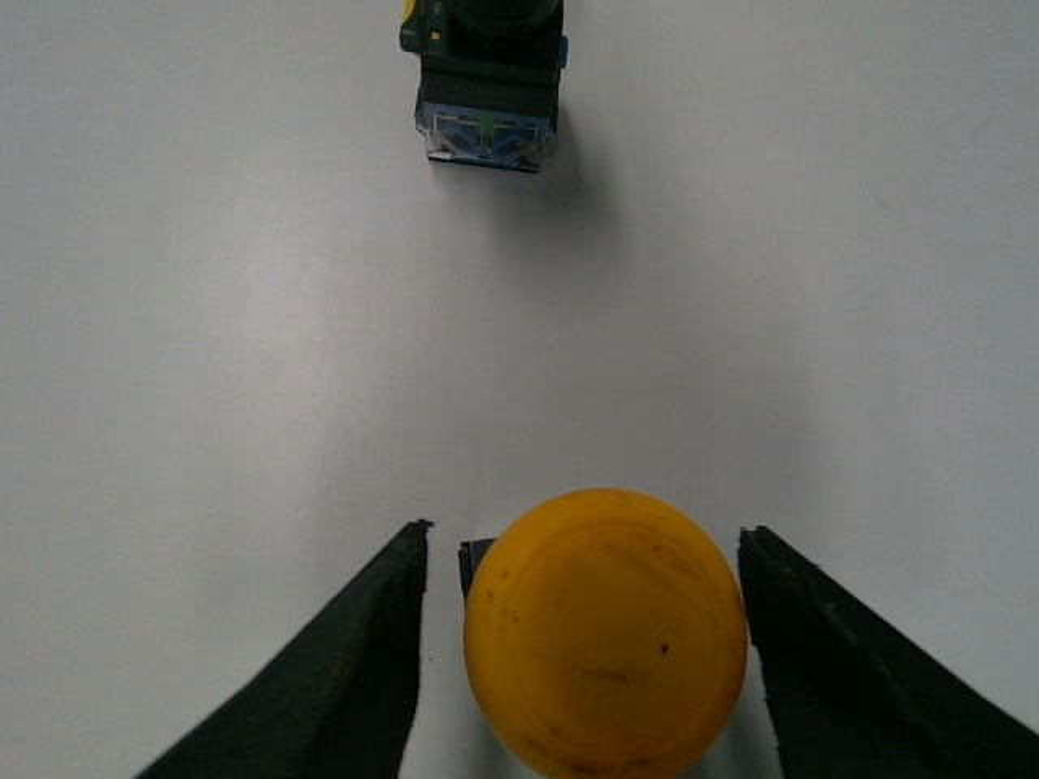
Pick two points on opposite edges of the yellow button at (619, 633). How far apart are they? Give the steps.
True size ≈ 3.8 cm
Edge pixels: (465, 633), (747, 633)
Size in pixels = 747 − 465 = 282 px
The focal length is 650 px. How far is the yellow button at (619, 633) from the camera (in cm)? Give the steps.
Depth = focal length × true size / size in pixels = 650 × 3.8 / 282 = 8.8 cm
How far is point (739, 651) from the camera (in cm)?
8.5
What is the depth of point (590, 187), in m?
0.18
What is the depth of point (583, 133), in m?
0.19
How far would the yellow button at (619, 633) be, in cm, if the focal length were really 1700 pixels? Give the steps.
Depth = focal length × true size / size in pixels = 1700 × 3.8 / 282 = 22.9 cm
